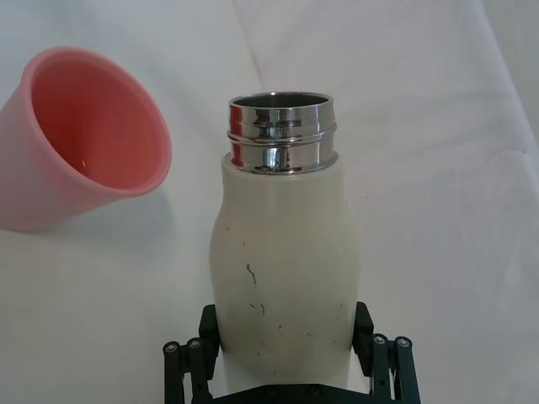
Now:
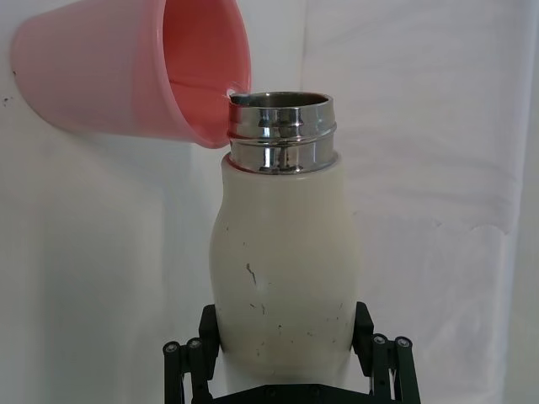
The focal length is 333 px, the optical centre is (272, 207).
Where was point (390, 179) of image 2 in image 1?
[385, 150]
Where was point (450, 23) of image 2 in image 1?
out of view
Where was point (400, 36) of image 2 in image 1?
[336, 17]
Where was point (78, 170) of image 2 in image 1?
[64, 262]
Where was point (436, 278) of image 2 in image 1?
[474, 225]
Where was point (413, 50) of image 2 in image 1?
[354, 24]
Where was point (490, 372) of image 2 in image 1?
out of view
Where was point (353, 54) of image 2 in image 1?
[301, 53]
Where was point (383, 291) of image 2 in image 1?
[427, 259]
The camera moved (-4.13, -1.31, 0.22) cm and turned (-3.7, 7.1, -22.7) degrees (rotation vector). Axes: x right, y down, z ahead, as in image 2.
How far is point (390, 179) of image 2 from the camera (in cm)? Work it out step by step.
Match in image 1: (385, 150)
Lens distortion: small
Without the rotation = (385, 150) rotated by (3.7, -7.1, 22.7) degrees = (359, 170)
Shift in x = 359 - 390 = -31 px
Pixels from centre = 359 - 272 = 87 px
Depth = (focal length * move right - pixels from centre * move ahead) / shift = (333 * (-4.13) - 87 * 0.22) / (-31) = (-1375.29 - 19.14) / (-31) = -1394.43 / (-31) = 45.0 cm
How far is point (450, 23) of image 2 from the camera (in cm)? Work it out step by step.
Match in image 1: out of view, so can't triangulate
Depth by eye ≈ 43.0 cm
